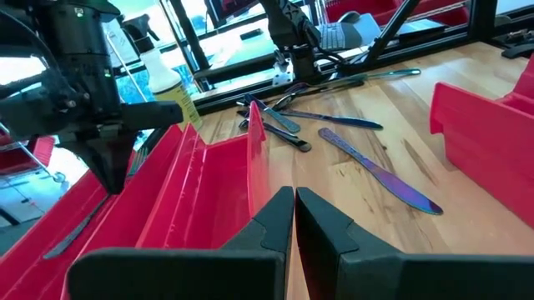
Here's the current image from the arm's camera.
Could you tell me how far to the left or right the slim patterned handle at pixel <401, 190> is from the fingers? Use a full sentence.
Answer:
Taken left-right from the claw, the slim patterned handle at pixel <401, 190> is located 5.6 in to the right.
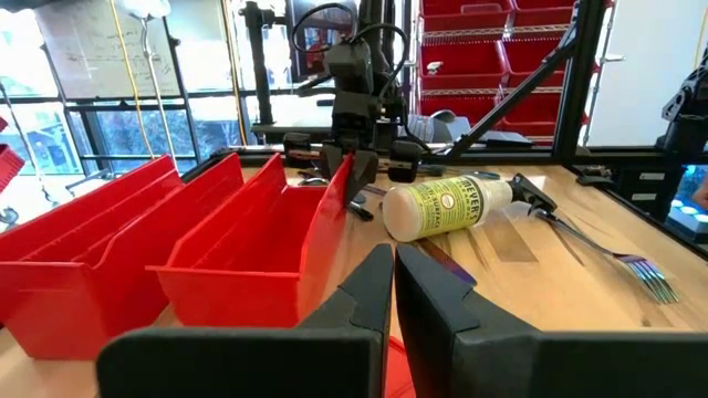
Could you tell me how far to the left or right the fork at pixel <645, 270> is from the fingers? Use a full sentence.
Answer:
Taken left-right from the claw, the fork at pixel <645, 270> is located 11.4 in to the right.
